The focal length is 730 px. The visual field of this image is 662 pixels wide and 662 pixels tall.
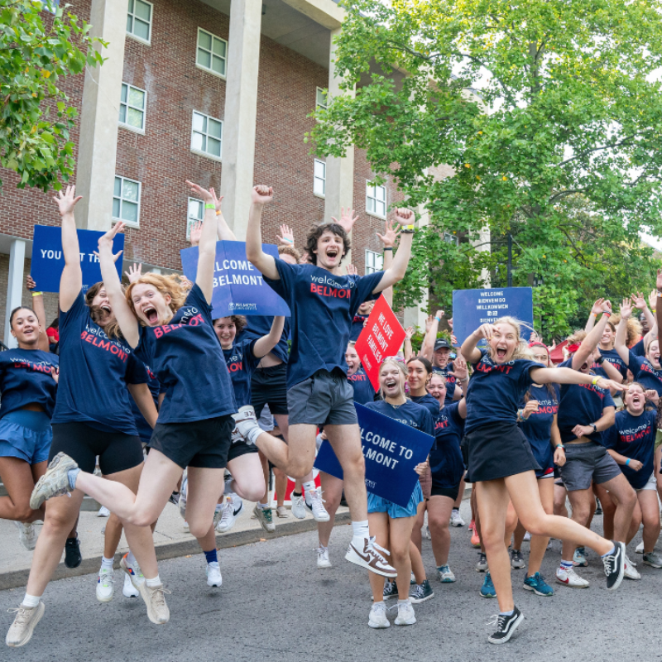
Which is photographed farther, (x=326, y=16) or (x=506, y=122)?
(x=326, y=16)

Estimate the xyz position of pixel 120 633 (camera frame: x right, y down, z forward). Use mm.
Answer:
(-1445, 2075, 4980)

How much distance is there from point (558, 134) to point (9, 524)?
15.2 meters

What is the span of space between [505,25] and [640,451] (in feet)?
46.4

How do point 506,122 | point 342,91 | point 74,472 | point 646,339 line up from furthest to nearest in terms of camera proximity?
1. point 342,91
2. point 506,122
3. point 646,339
4. point 74,472

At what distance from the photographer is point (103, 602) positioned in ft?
18.1

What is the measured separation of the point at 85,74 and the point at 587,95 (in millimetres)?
12588

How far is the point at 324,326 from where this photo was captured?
5062mm

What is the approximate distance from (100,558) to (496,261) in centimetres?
1672

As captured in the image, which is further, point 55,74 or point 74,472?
point 55,74

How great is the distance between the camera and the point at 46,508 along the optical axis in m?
4.53

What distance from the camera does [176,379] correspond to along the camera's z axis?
14.8 ft

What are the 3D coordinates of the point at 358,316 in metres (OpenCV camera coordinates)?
(0.30, -0.16, 7.83)

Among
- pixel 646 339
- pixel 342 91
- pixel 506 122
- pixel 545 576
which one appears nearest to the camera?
pixel 545 576

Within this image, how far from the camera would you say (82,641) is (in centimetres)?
479

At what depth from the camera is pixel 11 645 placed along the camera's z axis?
167 inches

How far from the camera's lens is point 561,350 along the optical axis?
948cm

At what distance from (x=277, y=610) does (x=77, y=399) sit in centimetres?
227

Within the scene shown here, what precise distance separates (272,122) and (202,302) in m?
19.6

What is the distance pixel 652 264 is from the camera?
2019cm

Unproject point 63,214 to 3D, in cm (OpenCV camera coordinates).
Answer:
(-188, -82, 509)

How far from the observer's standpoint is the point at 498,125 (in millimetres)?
17203

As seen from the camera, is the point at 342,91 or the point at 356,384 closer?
the point at 356,384
